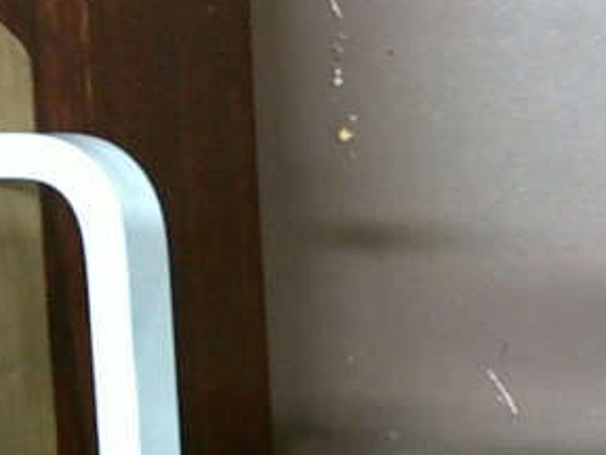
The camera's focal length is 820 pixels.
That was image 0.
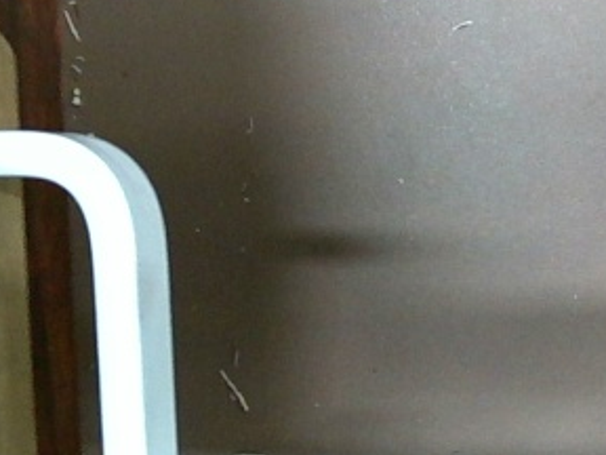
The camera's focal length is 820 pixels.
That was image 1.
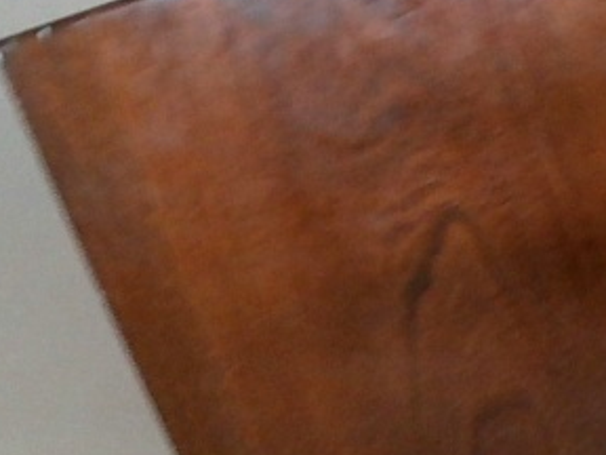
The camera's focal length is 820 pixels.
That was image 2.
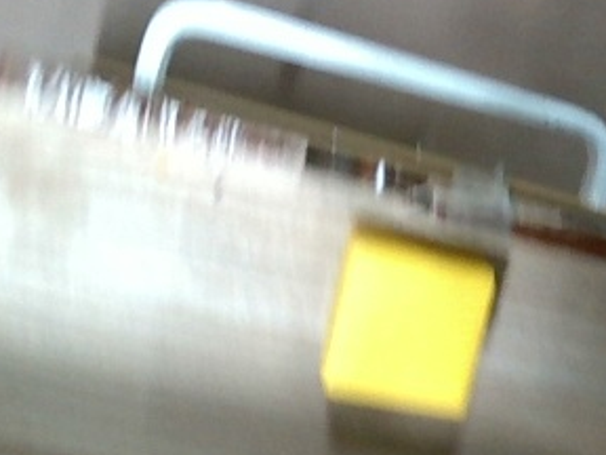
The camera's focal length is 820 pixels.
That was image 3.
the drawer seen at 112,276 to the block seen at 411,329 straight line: 0.117m
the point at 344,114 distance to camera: 0.421m
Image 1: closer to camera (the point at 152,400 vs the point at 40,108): The point at 152,400
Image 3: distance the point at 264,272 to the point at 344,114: 0.133m
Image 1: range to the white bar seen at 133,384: 0.140m
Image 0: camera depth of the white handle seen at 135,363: 0.138m
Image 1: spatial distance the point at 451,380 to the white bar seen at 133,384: 0.159m
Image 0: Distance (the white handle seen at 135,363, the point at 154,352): 0.004m
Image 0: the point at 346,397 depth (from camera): 0.290m
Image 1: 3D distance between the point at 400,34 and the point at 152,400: 0.166m
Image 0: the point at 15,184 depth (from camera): 0.166m
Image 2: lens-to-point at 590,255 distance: 0.311m
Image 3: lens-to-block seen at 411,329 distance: 0.273m
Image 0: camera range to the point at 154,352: 0.141m
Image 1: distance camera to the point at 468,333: 0.272m
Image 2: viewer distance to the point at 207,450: 0.388m
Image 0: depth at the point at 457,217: 0.263m
